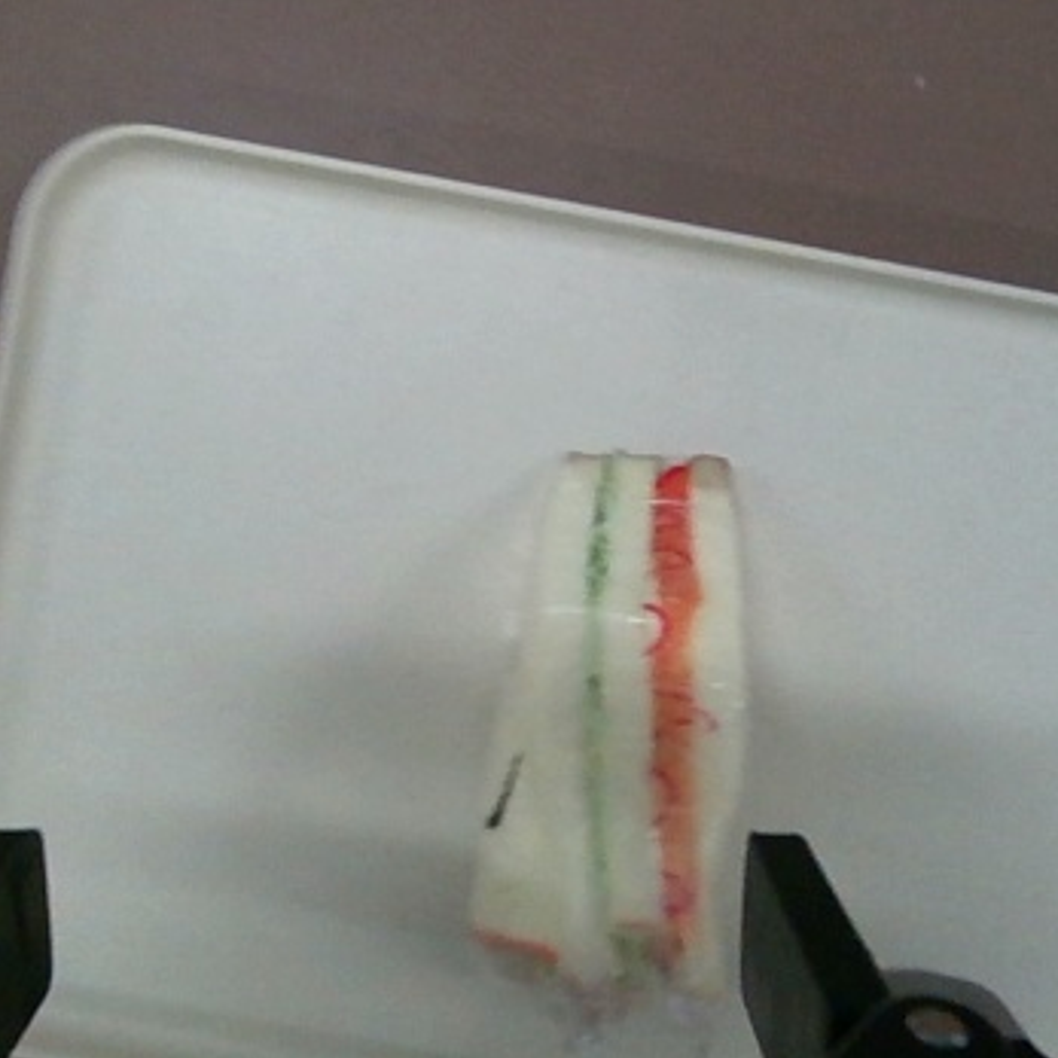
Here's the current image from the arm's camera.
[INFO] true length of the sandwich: 141mm
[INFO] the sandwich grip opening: 64mm
